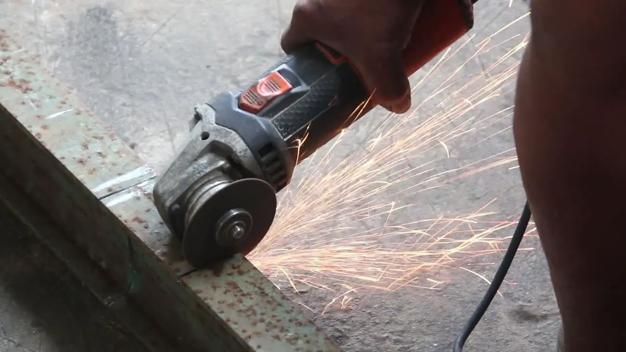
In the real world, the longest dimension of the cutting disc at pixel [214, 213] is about 102mm.
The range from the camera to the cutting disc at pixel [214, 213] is 936mm.
